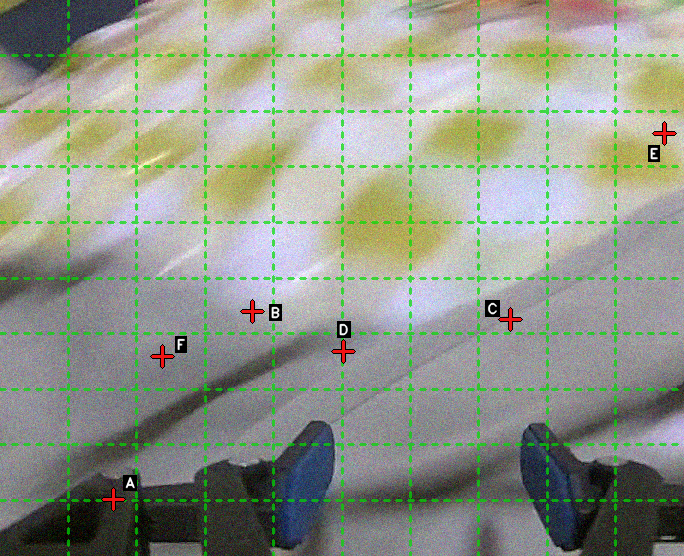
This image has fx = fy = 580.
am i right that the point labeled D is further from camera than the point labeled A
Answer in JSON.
{"answer": true}
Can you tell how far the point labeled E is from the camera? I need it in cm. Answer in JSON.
{"answer_cm": 33.3}
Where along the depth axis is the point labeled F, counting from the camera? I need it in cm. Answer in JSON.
{"answer_cm": 26.7}
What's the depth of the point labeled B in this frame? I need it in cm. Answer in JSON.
{"answer_cm": 28.0}
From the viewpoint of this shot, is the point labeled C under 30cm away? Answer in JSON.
{"answer": true}
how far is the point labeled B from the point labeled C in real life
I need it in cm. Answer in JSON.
{"answer_cm": 12.2}
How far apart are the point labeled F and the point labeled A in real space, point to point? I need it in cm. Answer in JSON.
{"answer_cm": 19.3}
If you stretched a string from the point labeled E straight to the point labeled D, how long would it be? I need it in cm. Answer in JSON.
{"answer_cm": 26.0}
